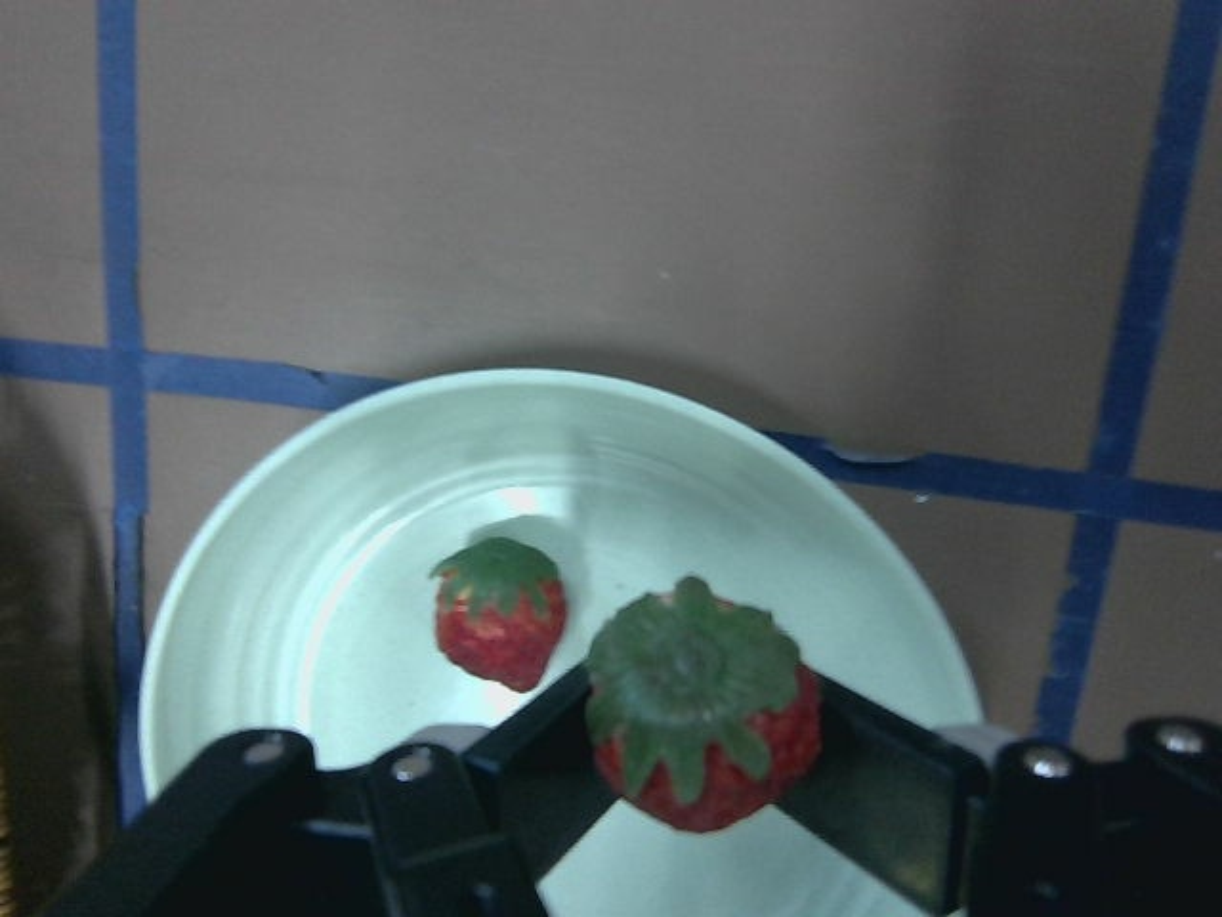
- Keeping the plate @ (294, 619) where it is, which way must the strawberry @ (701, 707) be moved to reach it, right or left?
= left
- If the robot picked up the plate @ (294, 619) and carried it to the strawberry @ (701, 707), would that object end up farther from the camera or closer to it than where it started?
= closer
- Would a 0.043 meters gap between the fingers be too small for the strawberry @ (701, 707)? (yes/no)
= No.
